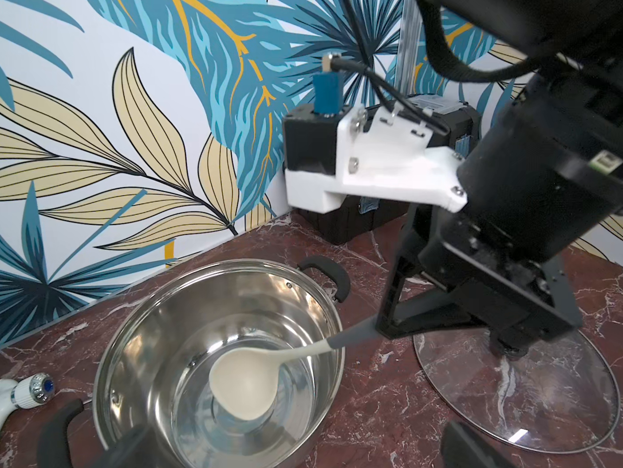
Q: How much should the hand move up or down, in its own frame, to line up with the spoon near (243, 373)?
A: Down 6.3 in.
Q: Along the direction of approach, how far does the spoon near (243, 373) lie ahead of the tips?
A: 7.1 in.
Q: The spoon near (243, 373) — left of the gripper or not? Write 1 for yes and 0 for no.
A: 1
